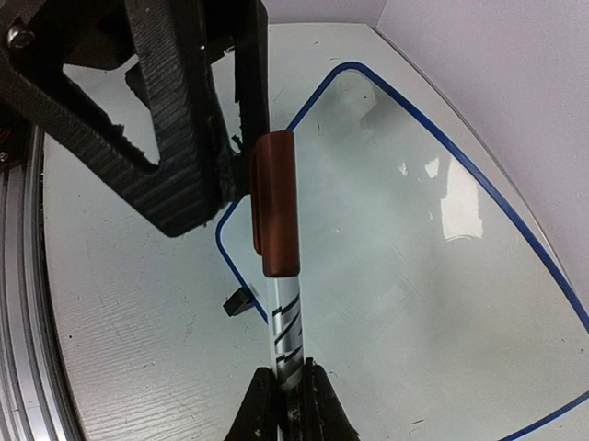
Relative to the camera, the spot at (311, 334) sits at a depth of 25.0 cm.
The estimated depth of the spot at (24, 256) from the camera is 26.8 cm.
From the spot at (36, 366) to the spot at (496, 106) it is 78.9 cm.
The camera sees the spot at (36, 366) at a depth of 22.1 cm.
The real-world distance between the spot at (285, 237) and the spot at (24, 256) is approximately 34.6 cm.
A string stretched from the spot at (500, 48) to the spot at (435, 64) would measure 17.0 cm.
